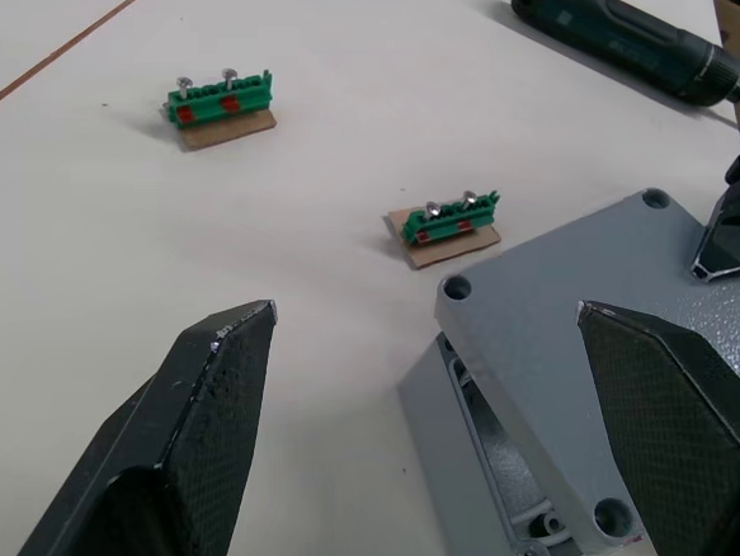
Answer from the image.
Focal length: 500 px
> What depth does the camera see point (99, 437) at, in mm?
61 mm
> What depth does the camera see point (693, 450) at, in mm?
64 mm
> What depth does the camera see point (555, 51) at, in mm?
343 mm
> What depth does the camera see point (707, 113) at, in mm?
358 mm
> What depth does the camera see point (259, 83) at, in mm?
229 mm
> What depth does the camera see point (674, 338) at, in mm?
74 mm
